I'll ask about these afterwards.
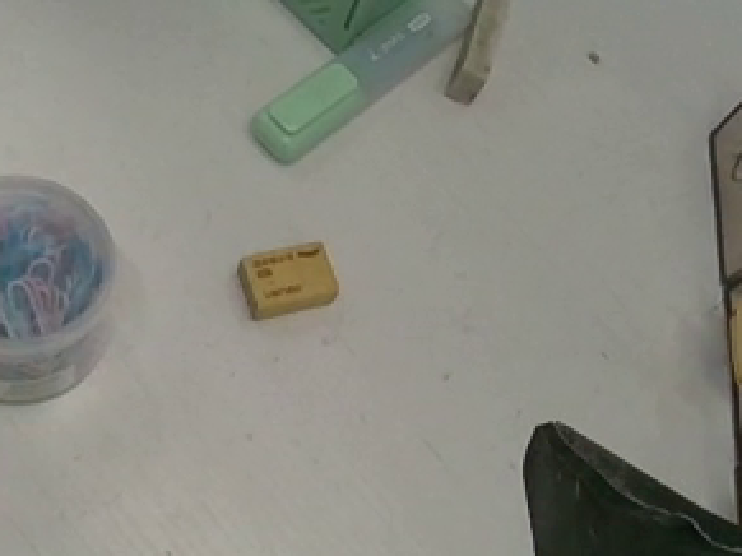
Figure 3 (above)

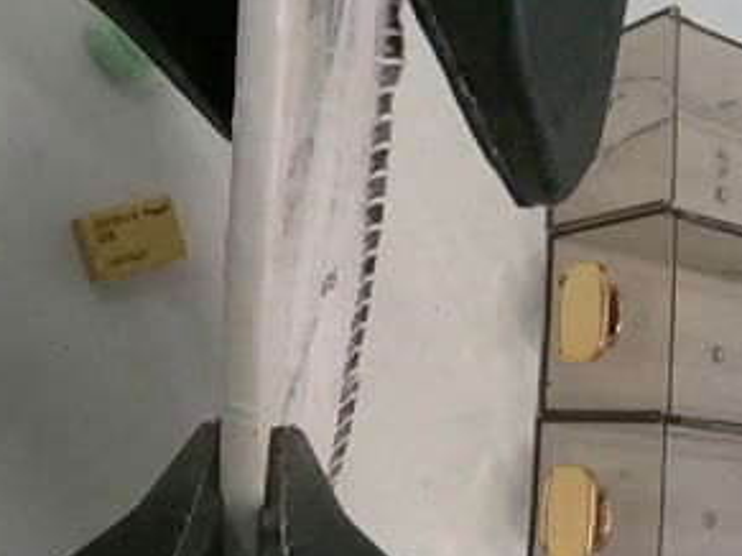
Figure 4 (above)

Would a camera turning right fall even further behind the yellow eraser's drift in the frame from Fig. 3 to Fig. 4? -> yes
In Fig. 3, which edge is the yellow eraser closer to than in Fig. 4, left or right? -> right
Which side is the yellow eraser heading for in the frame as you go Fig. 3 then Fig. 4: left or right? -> left
